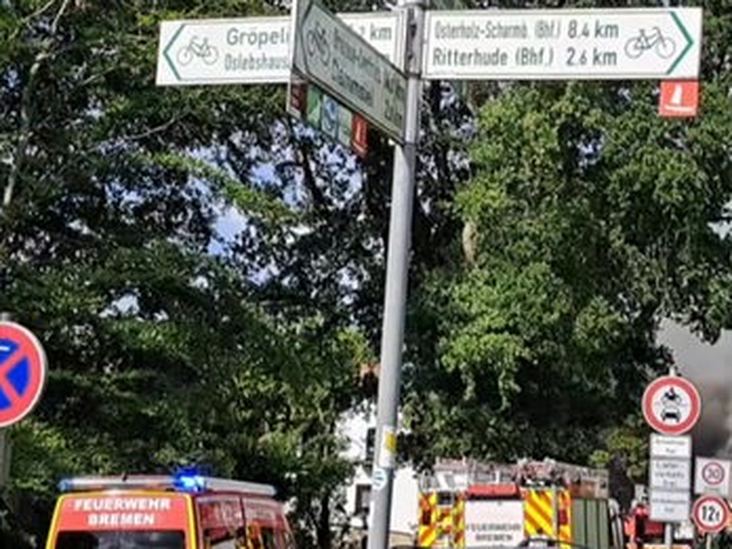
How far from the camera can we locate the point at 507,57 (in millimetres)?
6339

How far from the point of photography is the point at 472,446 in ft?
115

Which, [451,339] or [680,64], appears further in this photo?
[451,339]

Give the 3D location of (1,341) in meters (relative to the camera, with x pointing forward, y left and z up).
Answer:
(8.60, 2.08, -0.39)

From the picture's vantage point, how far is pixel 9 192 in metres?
27.6

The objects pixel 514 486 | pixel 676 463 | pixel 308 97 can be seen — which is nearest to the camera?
pixel 308 97

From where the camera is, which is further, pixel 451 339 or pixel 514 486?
pixel 451 339

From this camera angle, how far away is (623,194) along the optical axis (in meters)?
31.5

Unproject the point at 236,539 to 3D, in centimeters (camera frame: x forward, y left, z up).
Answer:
(1724, 149, -307)

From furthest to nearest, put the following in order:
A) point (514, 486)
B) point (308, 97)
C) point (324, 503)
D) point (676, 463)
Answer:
point (324, 503) > point (514, 486) > point (676, 463) > point (308, 97)

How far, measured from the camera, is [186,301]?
2764cm

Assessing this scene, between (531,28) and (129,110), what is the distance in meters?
22.0

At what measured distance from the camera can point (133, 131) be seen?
2888 cm

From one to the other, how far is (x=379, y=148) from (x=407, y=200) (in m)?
27.2

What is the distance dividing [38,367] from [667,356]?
97.8ft

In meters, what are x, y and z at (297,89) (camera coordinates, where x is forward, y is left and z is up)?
(5.62, 0.25, 0.69)

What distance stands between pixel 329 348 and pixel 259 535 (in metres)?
13.5

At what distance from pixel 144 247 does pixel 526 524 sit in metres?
8.60

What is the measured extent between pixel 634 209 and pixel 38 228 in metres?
12.5

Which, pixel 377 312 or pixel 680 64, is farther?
pixel 377 312

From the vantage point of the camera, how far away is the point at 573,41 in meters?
6.34

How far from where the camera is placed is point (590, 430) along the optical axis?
1590 inches

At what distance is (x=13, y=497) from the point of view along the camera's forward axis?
2366 centimetres
